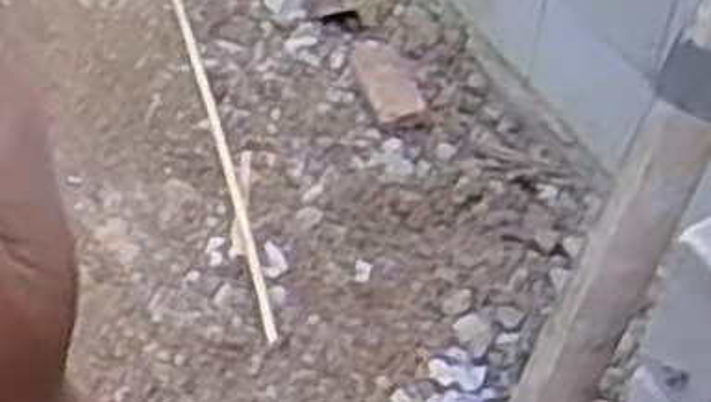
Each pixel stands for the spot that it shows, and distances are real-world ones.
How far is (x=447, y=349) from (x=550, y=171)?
1.189 feet

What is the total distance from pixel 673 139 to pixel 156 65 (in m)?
0.937

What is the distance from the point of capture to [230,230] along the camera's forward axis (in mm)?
1948

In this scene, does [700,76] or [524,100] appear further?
[524,100]

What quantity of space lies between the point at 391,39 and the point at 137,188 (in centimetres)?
48.2

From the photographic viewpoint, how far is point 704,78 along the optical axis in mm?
1363

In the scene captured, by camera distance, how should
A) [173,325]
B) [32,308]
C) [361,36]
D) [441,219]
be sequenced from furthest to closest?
[361,36]
[441,219]
[173,325]
[32,308]

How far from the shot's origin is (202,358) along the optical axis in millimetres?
1763

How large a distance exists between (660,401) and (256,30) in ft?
3.597

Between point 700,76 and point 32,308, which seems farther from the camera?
point 700,76

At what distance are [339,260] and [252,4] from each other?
0.540 metres

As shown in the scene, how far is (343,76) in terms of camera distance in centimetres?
211.9

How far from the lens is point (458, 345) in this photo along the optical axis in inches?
71.14

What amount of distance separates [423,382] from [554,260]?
27.1 centimetres

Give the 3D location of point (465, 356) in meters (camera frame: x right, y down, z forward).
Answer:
(0.142, 0.201, 1.794)

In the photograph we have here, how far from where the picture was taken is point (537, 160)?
203.7cm

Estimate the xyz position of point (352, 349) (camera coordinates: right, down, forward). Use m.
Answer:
(-0.004, 0.193, 1.802)

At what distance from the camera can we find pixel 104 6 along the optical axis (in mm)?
2166

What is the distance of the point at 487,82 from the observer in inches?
83.39

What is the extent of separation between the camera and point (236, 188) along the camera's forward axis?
1983 millimetres

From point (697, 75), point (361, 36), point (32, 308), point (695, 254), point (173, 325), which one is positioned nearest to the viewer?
point (32, 308)

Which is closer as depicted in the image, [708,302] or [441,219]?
[708,302]

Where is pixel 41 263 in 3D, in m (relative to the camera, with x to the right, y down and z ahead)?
(-0.059, 0.012, 0.258)
